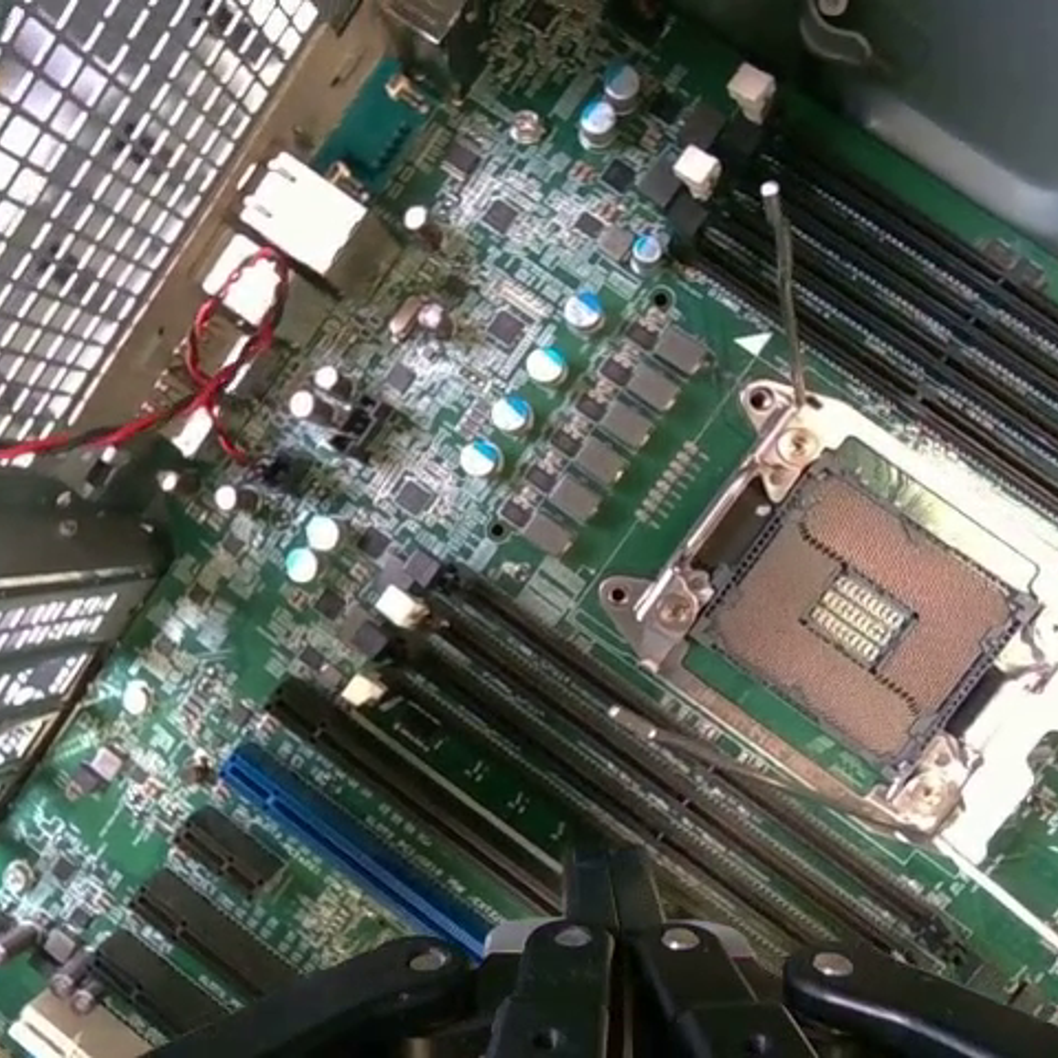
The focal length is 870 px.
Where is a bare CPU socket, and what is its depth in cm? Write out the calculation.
Pixel: (867, 620)
Endpoints: (752, 541), (968, 693)
Span in the image = √((968 - 752)² + (693 - 541)²) = 264 px
True span ≈ 5.9 cm
Depth = focal length × true span / span in the image = 870 × 5.9 / 264 = 19.4 cm
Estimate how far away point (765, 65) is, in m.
0.20
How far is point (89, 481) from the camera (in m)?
0.19
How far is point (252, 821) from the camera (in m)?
0.22
